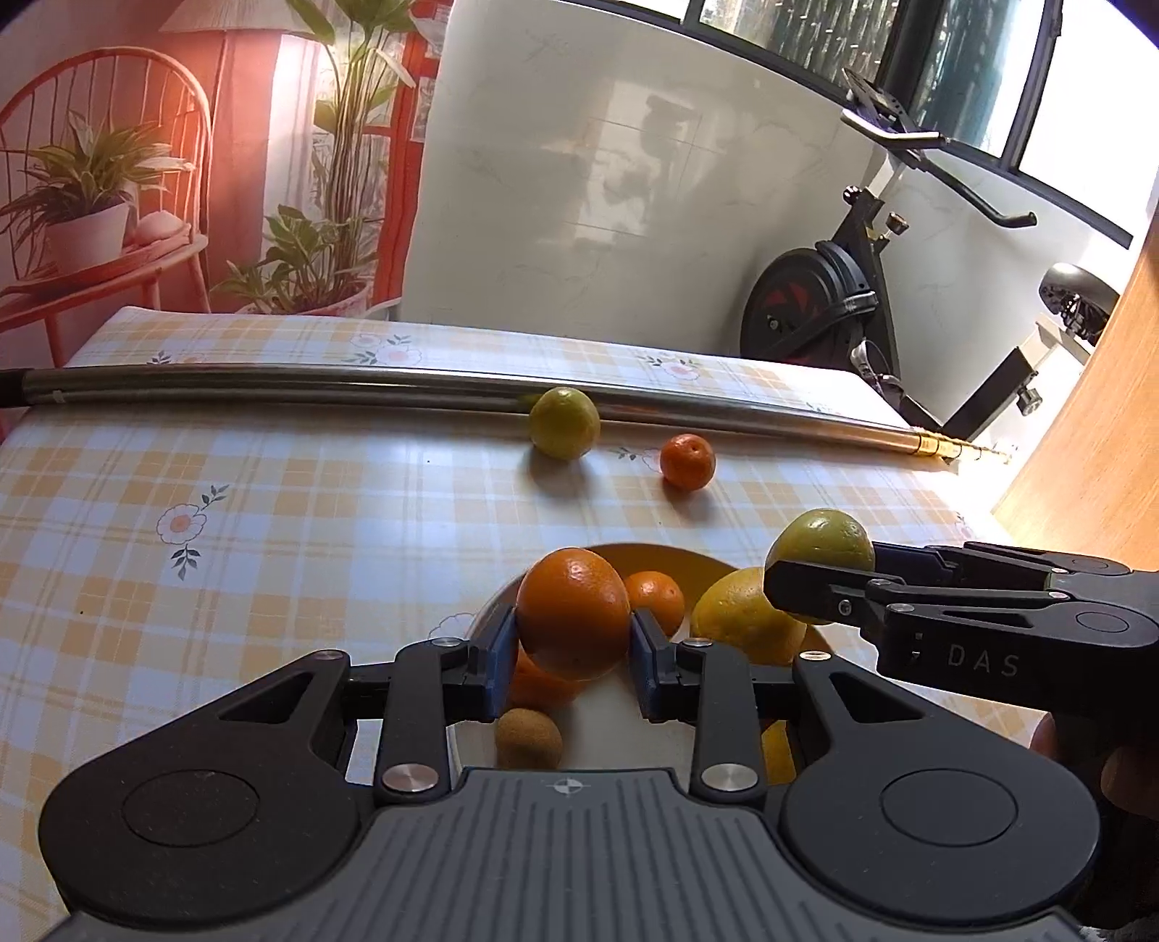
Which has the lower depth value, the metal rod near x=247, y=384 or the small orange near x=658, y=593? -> The small orange.
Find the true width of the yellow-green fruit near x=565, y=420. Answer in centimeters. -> ~4.6 centimeters.
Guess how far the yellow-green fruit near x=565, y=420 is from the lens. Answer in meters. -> ~0.345 meters.
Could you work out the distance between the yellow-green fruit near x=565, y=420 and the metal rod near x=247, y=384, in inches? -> ~8.8 inches.
